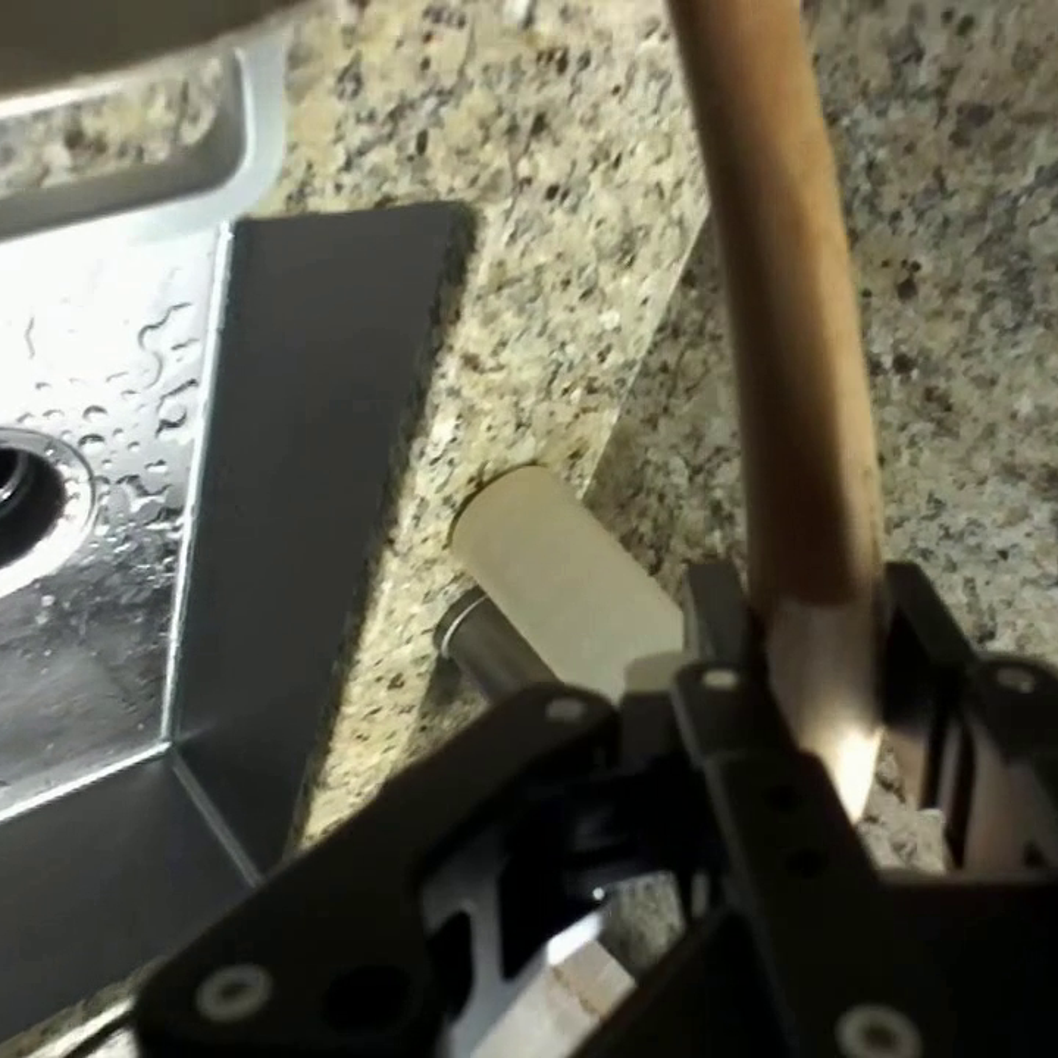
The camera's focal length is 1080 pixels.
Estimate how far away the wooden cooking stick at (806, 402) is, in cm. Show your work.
Actual size: about 1.9 cm
Edge pixels: (739, 411), (869, 394)
Size in pixels = sqrt((869 - 739)^2 + (411 - 394)^2) = 131 px
Depth = focal length * actual size / size in pixels = 1080 * 1.9 / 131 = 15.7 cm
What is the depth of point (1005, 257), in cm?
37.8
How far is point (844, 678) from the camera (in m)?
0.154
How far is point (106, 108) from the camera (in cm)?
26.0
